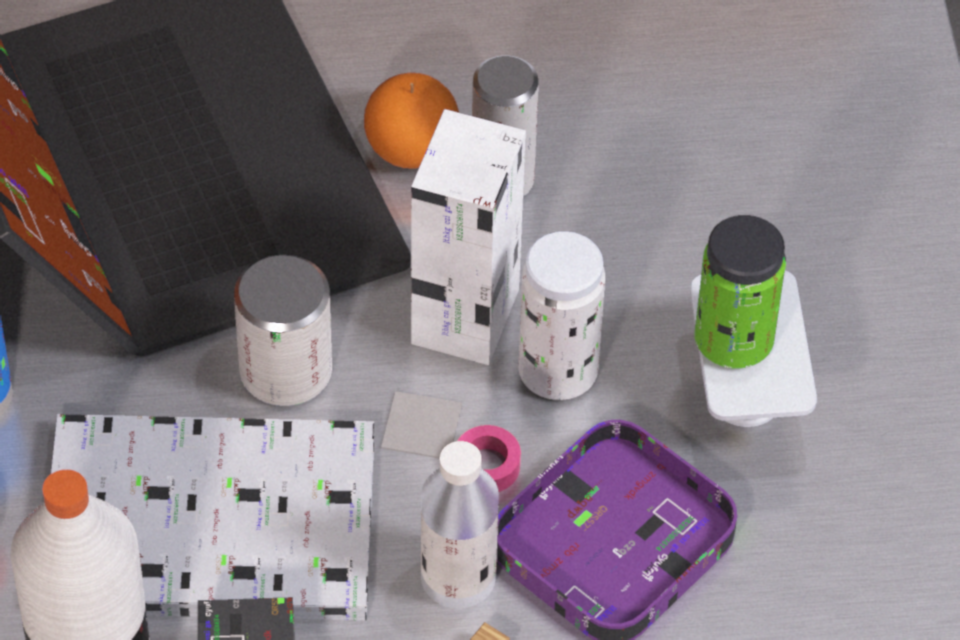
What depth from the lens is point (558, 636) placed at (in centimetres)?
262.0

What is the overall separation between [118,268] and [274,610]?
15.53 inches

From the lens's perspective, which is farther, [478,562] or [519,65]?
[519,65]

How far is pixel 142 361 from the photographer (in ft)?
9.07

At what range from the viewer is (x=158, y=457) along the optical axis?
2.69 m

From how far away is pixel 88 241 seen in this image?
2.80m

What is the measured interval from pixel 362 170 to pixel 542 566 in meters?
0.41

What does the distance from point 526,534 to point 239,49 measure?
0.54 m

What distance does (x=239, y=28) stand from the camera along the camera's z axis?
9.691ft

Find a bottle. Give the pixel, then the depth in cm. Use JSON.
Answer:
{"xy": [459, 529], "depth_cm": 254.2}

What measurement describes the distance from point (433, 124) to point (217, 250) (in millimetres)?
205

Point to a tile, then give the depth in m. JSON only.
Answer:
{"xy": [421, 424], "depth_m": 2.729}

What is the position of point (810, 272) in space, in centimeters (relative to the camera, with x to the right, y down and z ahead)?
(27.1, -3.9, 282.6)

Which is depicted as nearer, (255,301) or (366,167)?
(255,301)

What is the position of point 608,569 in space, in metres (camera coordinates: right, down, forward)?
(0.099, 0.192, 2.652)

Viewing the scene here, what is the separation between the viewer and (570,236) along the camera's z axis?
265.7 centimetres

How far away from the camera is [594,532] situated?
2672mm

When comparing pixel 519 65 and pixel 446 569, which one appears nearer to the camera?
pixel 446 569

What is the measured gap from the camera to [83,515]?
233.2 centimetres
